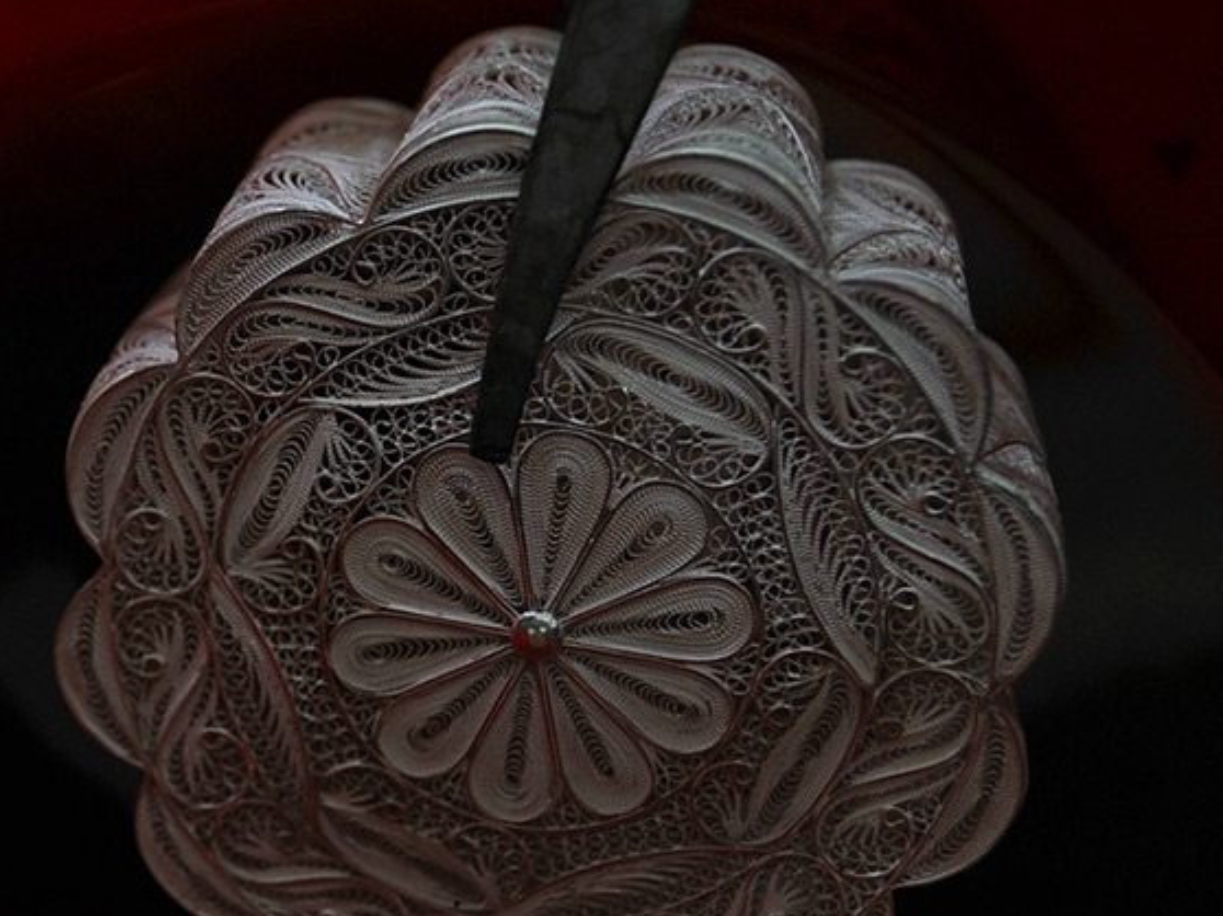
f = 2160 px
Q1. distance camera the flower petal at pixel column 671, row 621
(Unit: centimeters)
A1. 15.8 cm

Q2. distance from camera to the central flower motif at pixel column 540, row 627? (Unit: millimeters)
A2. 155 mm

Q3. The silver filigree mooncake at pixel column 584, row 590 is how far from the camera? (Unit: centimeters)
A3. 15.7 cm

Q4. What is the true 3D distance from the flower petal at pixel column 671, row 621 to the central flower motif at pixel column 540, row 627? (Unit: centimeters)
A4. 1.0 cm

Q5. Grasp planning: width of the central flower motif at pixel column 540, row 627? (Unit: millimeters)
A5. 28 mm

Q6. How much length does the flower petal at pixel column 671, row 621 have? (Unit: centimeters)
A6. 1.4 cm

